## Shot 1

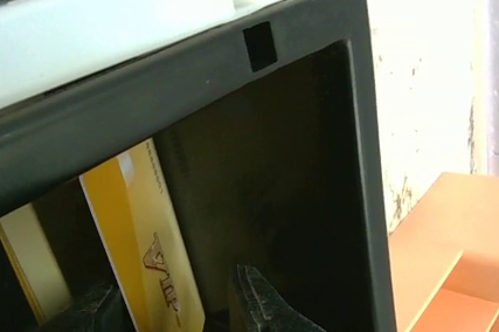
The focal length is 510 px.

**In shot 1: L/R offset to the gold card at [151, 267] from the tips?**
left by 0.9 centimetres

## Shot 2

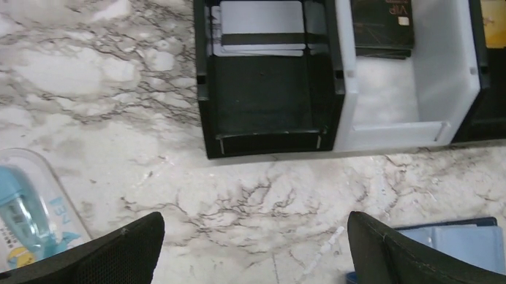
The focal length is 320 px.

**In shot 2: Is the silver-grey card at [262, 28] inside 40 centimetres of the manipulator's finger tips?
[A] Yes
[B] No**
[A]

